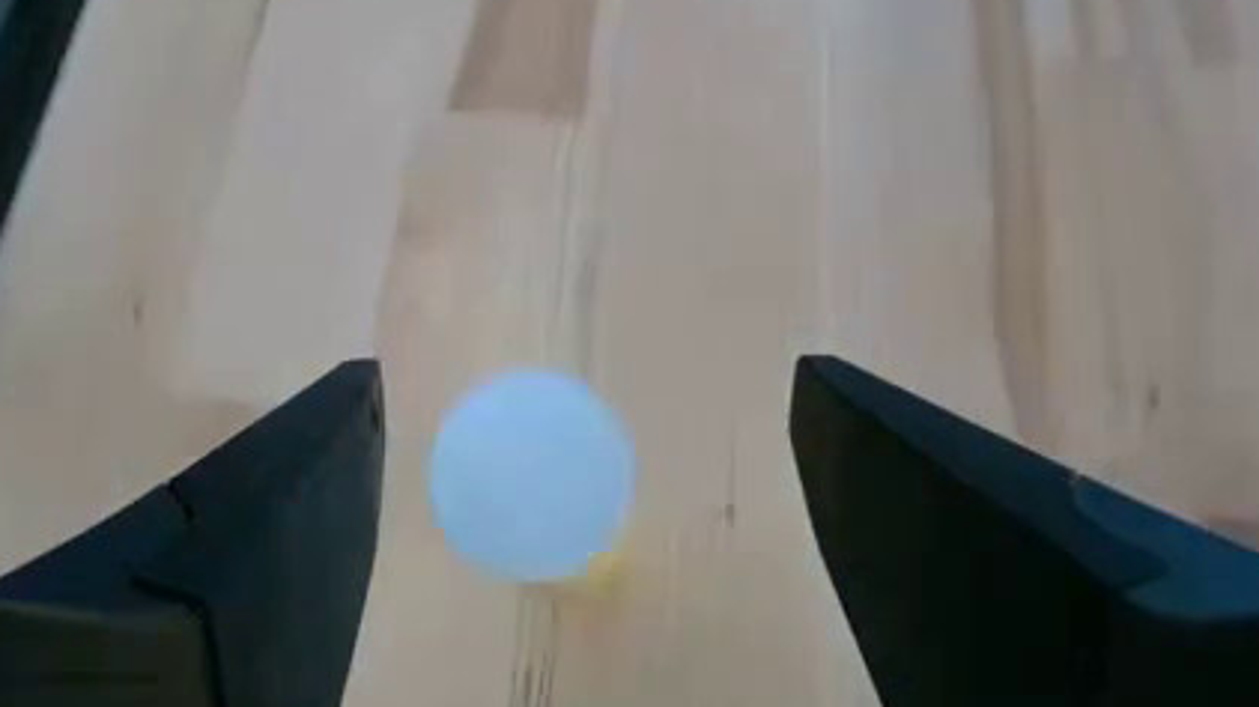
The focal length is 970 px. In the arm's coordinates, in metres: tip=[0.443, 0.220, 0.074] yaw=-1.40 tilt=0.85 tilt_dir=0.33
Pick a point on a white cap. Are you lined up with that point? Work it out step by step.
White cap: pixel (532, 475)
Spot straight below the gripper: (618, 440)
Offset right in the picture ≈ -0.011 m
Offset up in the picture ≈ -0.004 m
Picture right, in the arm's axes = (cos(yaw), sin(yaw)) = (cos(-1.40), sin(-1.40)) = (0.170, -0.985)
Picture up, in the arm's axes = (-sin(yaw), cos(yaw)) = (0.985, 0.170)
Move = offset right · picture right + offset up · picture up = -0.011 · (0.170, -0.985) + (-0.004) · (0.985, 0.170) = (-0.006, 0.010) m
Target = tip + move = (0.443, 0.220) + (-0.006, 0.010) = (0.437, 0.230) m
Distance to move = √((-0.006)² + 0.010²) = 0.012 m
Lined up (within 0.02 m)? 0.012 < 0.02, so yes
